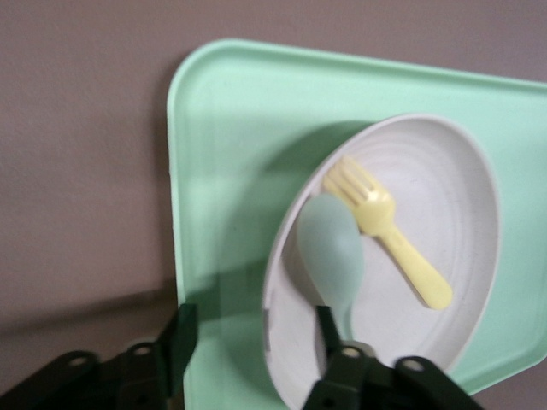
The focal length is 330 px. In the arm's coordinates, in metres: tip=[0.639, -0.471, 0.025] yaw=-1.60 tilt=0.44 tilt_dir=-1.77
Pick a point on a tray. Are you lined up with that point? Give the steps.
Tray: at (259, 111)
Going straight down, the gripper lands at: (255, 333)
Offset right in the image ~ 0.014 m
Offset up in the image ~ 0.110 m
Image right, in the arm's axes = (cos(yaw), sin(yaw)) = (cos(-1.60), sin(-1.60)) = (-0.029, -1.000)
Image up, in the arm's axes = (-sin(yaw), cos(yaw)) = (1.000, -0.029)
Move = offset right * image right + offset up * image up = 0.014 * (-0.029, -1.000) + 0.110 * (1.000, -0.029) = (0.110, -0.017) m
Goal = tip + move = (0.639, -0.471) + (0.110, -0.017) = (0.749, -0.488) m
Length of the move = sqrt(0.110**2 + (-0.017)**2) = 0.111 m
Lined up (within 0.02 m)? 0.111 >= 0.02, so no
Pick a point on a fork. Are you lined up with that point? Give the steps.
Fork: at (371, 202)
Going straight down, the gripper lands at: (255, 333)
Offset right in the image ~ 0.074 m
Offset up in the image ~ 0.060 m
Image right, in the arm's axes = (cos(yaw), sin(yaw)) = (cos(-1.60), sin(-1.60)) = (-0.029, -1.000)
Image up, in the arm's axes = (-sin(yaw), cos(yaw)) = (1.000, -0.029)
Move = offset right * image right + offset up * image up = 0.074 * (-0.029, -1.000) + 0.060 * (1.000, -0.029) = (0.058, -0.076) m
Goal = tip + move = (0.639, -0.471) + (0.058, -0.076) = (0.697, -0.547) m
Length of the move = sqrt(0.058**2 + (-0.076)**2) = 0.096 m
Lined up (within 0.02 m)? 0.096 >= 0.02, so no
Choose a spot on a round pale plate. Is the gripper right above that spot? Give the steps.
Round pale plate: at (422, 157)
Going straight down, the gripper lands at: (255, 333)
Offset right in the image ~ 0.122 m
Offset up in the image ~ 0.085 m
Image right, in the arm's axes = (cos(yaw), sin(yaw)) = (cos(-1.60), sin(-1.60)) = (-0.029, -1.000)
Image up, in the arm's axes = (-sin(yaw), cos(yaw)) = (1.000, -0.029)
Move = offset right * image right + offset up * image up = 0.122 * (-0.029, -1.000) + 0.085 * (1.000, -0.029) = (0.081, -0.124) m
Goal = tip + move = (0.639, -0.471) + (0.081, -0.124) = (0.720, -0.595) m
Length of the move = sqrt(0.081**2 + (-0.124)**2) = 0.148 m
Lined up (within 0.02 m)? 0.148 >= 0.02, so no
